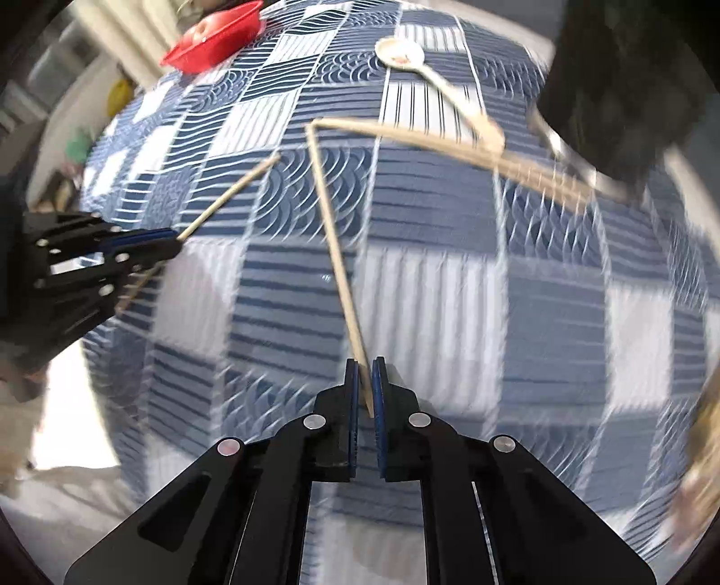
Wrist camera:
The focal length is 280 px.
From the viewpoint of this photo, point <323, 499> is 12 centimeters away.
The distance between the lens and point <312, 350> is 14 centimeters.
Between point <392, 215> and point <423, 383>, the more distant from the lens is point <392, 215>.
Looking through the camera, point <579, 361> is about 11 centimeters away.
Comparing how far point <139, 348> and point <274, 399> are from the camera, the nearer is point <274, 399>.
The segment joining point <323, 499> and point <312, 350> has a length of 8 centimeters.
